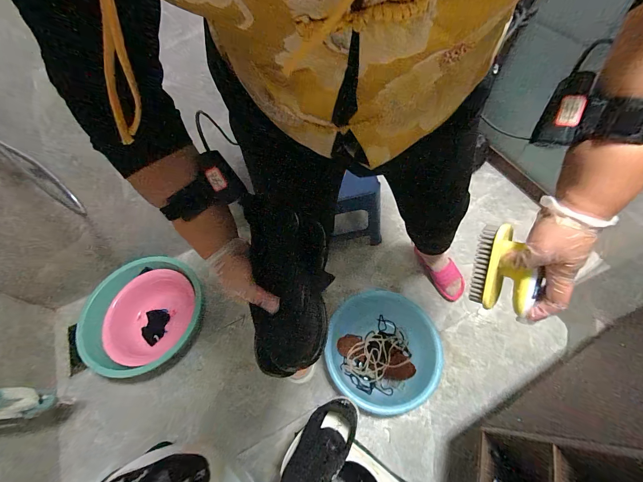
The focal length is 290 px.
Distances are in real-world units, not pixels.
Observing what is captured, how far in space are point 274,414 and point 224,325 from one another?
13.82 inches

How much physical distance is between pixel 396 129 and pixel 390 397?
2.856 feet

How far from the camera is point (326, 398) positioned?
37.22 inches

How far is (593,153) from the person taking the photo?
0.921ft

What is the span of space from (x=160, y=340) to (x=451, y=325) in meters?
1.06

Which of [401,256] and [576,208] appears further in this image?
[401,256]

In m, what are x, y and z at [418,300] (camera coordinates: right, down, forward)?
(0.375, 0.232, 1.111)

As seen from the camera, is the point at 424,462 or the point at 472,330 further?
the point at 472,330

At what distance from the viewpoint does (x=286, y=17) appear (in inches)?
7.35

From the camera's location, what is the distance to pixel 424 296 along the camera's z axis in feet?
3.67

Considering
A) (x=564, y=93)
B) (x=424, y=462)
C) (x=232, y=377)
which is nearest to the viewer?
(x=564, y=93)

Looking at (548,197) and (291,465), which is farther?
(291,465)

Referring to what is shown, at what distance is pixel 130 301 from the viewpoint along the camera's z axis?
1060 mm

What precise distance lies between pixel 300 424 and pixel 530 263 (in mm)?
867

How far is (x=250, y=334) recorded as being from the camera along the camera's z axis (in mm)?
1052

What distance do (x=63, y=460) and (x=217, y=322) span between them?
1.835 ft

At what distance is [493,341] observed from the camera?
1014 mm

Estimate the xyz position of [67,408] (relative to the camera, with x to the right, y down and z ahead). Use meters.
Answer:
(-0.808, 0.533, 0.910)

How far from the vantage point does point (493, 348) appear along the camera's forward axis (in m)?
1.00

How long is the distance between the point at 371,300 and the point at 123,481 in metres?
0.85

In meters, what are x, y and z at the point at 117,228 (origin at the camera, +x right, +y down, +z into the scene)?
(-0.661, -0.039, 0.926)

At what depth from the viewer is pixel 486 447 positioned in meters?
0.63

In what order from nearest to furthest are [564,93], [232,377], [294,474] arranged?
[564,93], [294,474], [232,377]
